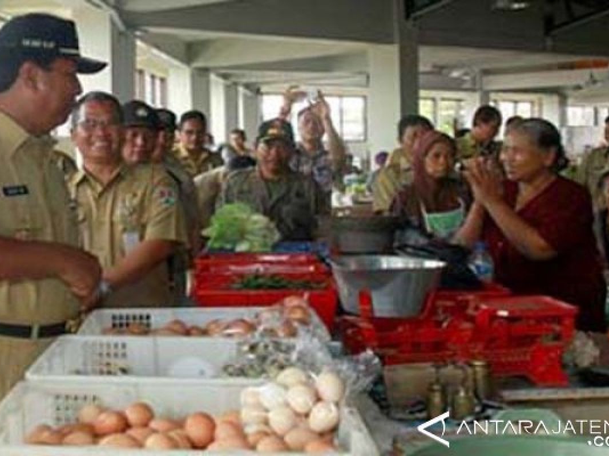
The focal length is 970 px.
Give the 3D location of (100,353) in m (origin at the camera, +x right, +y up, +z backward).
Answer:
(-0.40, -0.25, -1.92)

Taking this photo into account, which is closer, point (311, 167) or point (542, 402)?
point (542, 402)

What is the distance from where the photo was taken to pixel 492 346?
2232mm

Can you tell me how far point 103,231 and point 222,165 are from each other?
3.31 m

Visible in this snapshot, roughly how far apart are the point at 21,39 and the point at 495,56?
39.9 ft

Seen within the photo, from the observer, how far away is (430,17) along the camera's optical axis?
9939 mm

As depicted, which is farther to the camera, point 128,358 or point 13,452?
point 128,358

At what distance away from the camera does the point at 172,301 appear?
3.54m

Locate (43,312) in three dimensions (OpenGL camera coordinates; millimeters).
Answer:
(-585, -189, -2177)

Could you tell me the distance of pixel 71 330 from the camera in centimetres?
226

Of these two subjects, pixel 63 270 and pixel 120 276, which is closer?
pixel 63 270

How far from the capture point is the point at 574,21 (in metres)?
10.5

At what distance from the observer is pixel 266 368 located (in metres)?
1.73

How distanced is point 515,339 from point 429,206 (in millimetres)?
1596

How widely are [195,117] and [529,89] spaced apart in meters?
15.7

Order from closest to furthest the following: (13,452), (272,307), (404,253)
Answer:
1. (13,452)
2. (272,307)
3. (404,253)

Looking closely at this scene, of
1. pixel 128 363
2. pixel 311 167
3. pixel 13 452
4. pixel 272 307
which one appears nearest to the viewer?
pixel 13 452

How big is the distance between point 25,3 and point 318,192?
4081mm

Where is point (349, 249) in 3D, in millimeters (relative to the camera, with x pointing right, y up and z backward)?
(148, -72, -3200)

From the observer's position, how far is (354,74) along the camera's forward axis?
14021 millimetres

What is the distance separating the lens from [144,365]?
1917mm

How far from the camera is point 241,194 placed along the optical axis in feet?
14.5

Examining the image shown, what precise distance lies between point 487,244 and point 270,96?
49.8 feet
